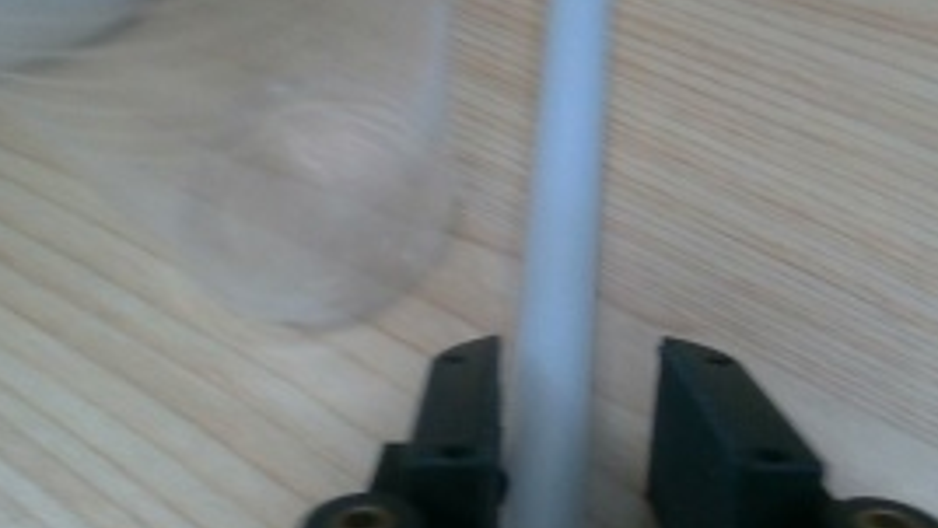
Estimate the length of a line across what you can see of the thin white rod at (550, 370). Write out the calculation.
True span ≈ 1.1 cm
Edges: (511, 369), (592, 372)
Apparent span = √((592 - 511)² + (372 - 369)²) = 81 px
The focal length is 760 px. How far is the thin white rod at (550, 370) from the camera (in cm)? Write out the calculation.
Depth = focal length × true span / apparent span = 760 × 1.1 / 81 = 10.3 cm
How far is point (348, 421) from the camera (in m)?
0.121
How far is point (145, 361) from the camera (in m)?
0.126
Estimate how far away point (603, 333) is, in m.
0.126
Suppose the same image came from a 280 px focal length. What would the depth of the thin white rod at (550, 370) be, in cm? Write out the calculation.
Depth = focal length × true span / apparent span = 280 × 1.1 / 81 = 3.8 cm
